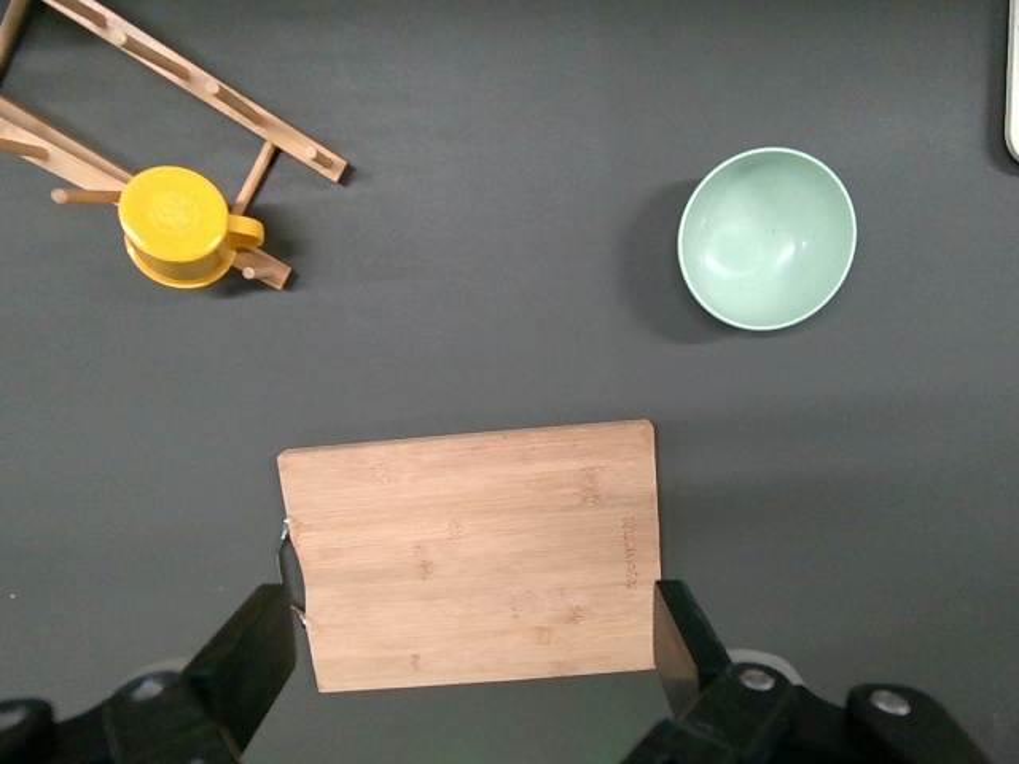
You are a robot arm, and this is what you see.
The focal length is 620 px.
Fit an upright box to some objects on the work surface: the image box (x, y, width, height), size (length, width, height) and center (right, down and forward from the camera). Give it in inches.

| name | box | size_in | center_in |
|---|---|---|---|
| light green bowl | [678, 148, 179, 183] | [5.2, 5.1, 1.8] | [7.8, -4.4, 19.4] |

